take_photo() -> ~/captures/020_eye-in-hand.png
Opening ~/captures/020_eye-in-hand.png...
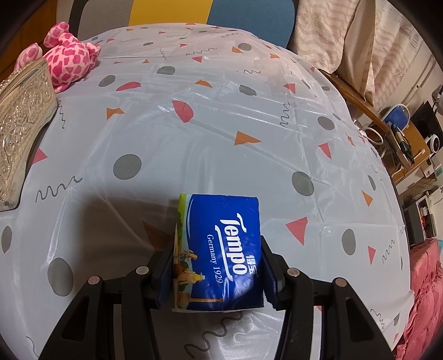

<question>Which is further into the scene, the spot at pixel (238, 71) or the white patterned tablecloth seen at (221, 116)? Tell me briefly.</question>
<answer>Farther: the spot at pixel (238, 71)</answer>
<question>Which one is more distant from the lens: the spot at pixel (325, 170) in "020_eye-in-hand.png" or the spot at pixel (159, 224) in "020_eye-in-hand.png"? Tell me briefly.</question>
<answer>The more distant is the spot at pixel (325, 170) in "020_eye-in-hand.png".</answer>
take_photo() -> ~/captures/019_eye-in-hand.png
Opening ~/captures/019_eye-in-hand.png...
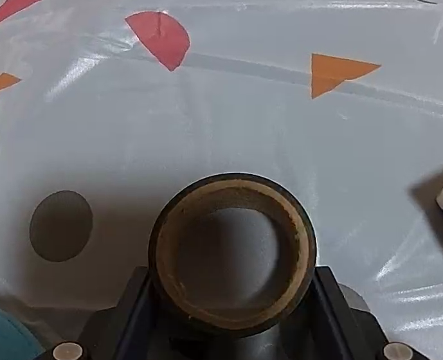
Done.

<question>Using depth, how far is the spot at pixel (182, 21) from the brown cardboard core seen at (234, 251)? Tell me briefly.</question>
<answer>About 111 mm, straight-line.</answer>
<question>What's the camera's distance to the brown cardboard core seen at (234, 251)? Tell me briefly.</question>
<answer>128 mm from the camera.</answer>
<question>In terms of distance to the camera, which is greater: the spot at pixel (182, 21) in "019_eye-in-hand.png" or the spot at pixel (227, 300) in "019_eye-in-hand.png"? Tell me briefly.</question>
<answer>The spot at pixel (182, 21) in "019_eye-in-hand.png", I'd say.</answer>
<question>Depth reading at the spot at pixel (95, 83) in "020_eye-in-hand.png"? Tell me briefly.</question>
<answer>I'd say 183 mm.</answer>
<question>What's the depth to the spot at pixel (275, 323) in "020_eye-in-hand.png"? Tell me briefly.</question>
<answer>It's about 99 mm away.</answer>
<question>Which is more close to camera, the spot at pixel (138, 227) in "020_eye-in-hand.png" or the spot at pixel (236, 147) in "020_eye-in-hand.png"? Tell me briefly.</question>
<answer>The spot at pixel (138, 227) in "020_eye-in-hand.png" is the nearer one.</answer>
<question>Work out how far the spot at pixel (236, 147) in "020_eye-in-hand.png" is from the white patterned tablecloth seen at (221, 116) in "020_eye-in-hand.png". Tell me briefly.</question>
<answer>Approximately 49 mm.</answer>
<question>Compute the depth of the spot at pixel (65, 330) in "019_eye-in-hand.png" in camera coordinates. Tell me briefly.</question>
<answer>About 122 mm from the camera.</answer>
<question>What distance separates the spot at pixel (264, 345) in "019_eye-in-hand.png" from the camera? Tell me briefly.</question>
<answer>The camera is 115 mm from the spot at pixel (264, 345) in "019_eye-in-hand.png".</answer>
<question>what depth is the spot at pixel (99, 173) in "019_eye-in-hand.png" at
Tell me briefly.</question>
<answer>147 mm, roughly.</answer>
